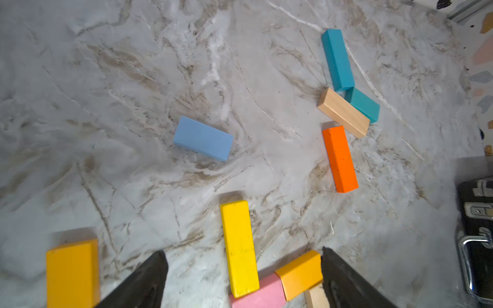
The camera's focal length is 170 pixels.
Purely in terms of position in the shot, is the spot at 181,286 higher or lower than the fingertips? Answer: The spot at 181,286 is lower in the shot.
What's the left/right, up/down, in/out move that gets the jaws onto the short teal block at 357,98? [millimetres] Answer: From the current fingertip position, the short teal block at 357,98 is reached by moving 181 mm right, 45 mm up and 225 mm forward.
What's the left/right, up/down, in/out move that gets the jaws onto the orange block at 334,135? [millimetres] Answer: From the current fingertip position, the orange block at 334,135 is reached by moving 132 mm right, 5 mm up and 177 mm forward.
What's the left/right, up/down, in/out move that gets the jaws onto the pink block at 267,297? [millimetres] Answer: From the current fingertip position, the pink block at 267,297 is reached by moving 26 mm right, 123 mm down and 43 mm forward.
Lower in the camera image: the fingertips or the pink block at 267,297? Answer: The pink block at 267,297 is lower in the camera image.
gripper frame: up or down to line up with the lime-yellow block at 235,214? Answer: For pointing at the lime-yellow block at 235,214, the required vertical shift in the end effector's frame is down.
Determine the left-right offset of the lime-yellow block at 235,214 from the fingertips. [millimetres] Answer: With respect to the gripper tips, the lateral displacement of the lime-yellow block at 235,214 is 9 mm left.
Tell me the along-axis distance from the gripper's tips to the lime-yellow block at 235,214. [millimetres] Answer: Along the gripper's pointing direction, the lime-yellow block at 235,214 lies ahead of the fingertips by 82 mm.
